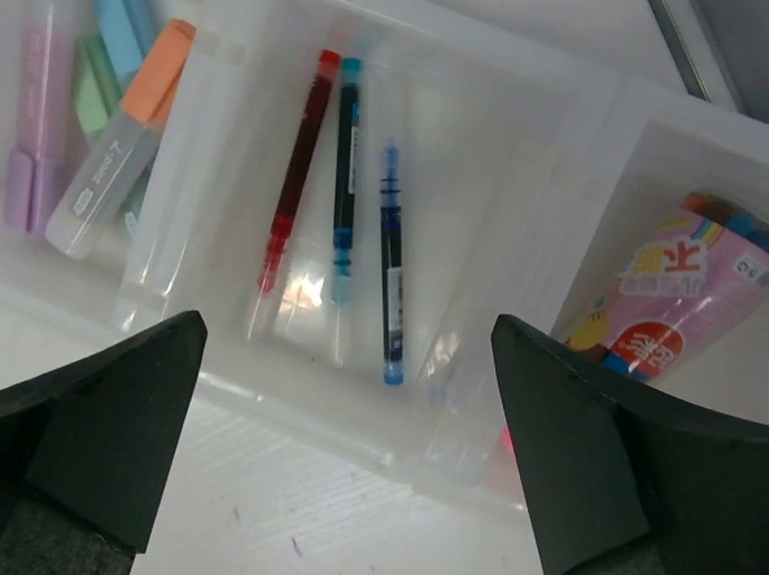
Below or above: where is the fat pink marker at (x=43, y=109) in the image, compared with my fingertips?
The fat pink marker at (x=43, y=109) appears above the fingertips in the image.
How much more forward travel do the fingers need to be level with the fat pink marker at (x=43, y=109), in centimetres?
Around 11.8 centimeters forward.
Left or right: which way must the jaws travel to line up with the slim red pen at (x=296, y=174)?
Left!
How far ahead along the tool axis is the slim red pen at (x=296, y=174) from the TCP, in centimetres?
Estimated 10.1 centimeters.
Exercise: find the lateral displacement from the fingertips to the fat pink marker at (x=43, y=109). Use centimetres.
Maybe 14.2 centimeters left.
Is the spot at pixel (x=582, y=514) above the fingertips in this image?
No.
